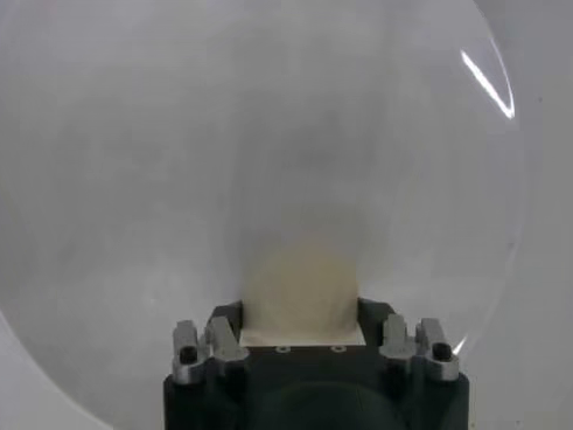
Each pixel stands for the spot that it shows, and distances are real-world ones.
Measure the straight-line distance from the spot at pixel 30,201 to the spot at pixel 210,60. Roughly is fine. The Euclidean distance from the spot at pixel 30,201 to the spot at pixel 210,60 measures 0.12 m.
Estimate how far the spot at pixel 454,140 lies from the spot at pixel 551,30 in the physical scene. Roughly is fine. The spot at pixel 551,30 and the spot at pixel 454,140 sit about 0.12 m from each other.
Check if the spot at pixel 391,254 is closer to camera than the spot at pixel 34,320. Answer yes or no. No.
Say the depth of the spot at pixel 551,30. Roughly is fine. The spot at pixel 551,30 sits 0.28 m from the camera.
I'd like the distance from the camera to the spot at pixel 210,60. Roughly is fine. The camera is separated from the spot at pixel 210,60 by 0.21 m.
